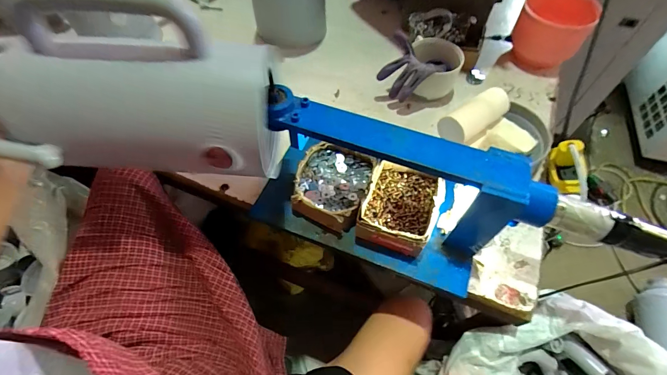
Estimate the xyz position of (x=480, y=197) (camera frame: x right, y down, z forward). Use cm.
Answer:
(17.5, 1.2, 39.6)

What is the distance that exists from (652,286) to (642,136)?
2.512 feet

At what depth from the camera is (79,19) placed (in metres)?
0.710

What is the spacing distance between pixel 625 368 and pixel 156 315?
0.737 m

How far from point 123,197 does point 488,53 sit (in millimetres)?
841

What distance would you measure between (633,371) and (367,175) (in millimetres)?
516

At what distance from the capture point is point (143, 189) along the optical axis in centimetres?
54.4

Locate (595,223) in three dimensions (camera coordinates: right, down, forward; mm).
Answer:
(304, 42, 385)

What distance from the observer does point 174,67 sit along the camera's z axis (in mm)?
366

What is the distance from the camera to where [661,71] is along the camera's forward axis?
60.19 inches

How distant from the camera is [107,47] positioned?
36.7 centimetres

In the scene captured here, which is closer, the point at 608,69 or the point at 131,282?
the point at 131,282

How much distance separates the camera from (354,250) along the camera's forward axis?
0.514 metres

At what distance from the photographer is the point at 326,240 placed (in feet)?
1.725

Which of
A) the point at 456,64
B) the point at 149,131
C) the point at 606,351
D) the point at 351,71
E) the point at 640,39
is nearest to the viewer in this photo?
the point at 149,131

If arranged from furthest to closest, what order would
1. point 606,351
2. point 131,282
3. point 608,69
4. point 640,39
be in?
point 608,69 → point 640,39 → point 606,351 → point 131,282

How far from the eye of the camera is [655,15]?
103.2 cm

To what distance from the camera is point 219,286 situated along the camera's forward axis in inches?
20.56

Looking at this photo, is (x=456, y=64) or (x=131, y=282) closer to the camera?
(x=131, y=282)

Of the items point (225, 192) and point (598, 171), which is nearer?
point (225, 192)

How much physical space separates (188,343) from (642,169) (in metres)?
1.981

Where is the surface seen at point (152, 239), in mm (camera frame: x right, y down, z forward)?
(-292, 83, 535)
